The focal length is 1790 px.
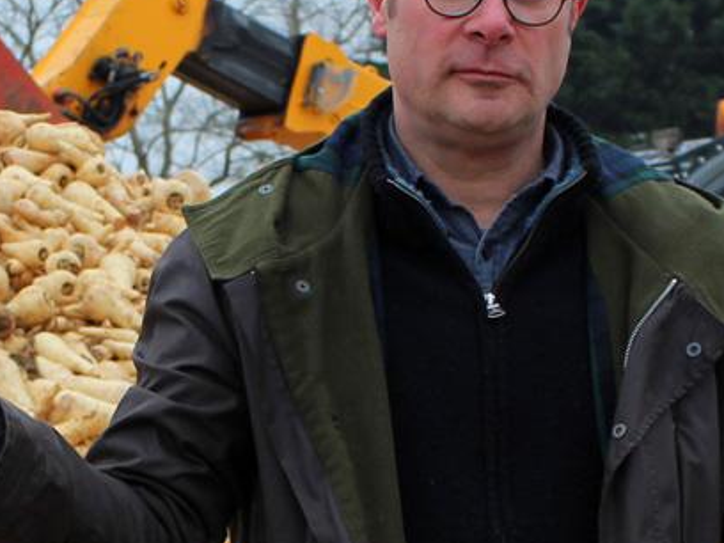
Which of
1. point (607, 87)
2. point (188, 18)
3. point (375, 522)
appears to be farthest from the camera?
point (607, 87)

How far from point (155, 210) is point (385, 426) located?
497 centimetres

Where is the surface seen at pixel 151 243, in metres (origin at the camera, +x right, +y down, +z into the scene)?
(-0.74, -0.10, 6.37)

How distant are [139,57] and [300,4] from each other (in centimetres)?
1683

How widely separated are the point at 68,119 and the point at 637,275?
240 inches

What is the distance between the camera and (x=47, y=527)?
1819 millimetres

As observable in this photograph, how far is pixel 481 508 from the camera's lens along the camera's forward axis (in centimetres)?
192

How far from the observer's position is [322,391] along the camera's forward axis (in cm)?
192

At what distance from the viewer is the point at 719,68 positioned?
2406 centimetres

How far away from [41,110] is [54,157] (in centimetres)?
84

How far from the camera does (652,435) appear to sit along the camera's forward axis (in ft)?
6.19

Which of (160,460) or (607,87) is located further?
(607,87)

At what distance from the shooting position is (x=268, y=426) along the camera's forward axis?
1.94 m

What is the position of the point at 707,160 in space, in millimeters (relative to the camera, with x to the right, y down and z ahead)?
(1743, -560, 8960)

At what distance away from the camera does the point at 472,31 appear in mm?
1903

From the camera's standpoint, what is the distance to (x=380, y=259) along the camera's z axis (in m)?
2.01

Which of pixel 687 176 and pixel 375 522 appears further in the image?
pixel 687 176

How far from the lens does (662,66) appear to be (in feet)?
76.9

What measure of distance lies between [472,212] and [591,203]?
0.14 meters

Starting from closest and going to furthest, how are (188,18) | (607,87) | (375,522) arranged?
(375,522)
(188,18)
(607,87)

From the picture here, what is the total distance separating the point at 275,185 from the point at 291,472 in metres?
0.34

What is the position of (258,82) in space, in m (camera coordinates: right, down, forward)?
(-0.50, -0.92, 8.73)

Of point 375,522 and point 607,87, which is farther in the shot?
point 607,87
